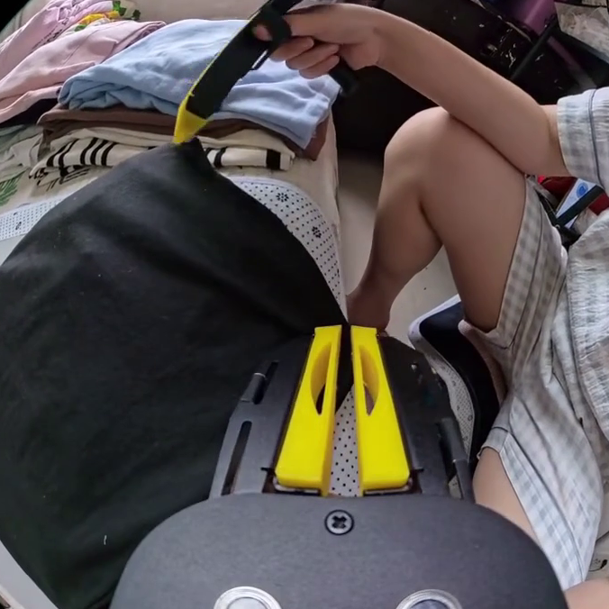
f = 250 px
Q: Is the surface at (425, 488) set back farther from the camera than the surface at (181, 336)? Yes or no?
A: No.
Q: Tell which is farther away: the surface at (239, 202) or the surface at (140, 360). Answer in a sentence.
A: The surface at (239, 202) is more distant.
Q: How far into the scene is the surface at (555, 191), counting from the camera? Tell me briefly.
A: Estimated at 45.4 centimetres.
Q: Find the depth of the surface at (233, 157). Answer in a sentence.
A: The surface at (233, 157) sits about 23.3 centimetres away.
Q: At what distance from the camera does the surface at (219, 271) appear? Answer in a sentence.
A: The surface at (219, 271) sits about 14.8 centimetres away.
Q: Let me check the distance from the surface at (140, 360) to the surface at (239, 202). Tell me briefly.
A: About 11.9 centimetres, straight-line.
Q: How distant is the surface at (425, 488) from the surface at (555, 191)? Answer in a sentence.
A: That's roughly 89.0 centimetres.
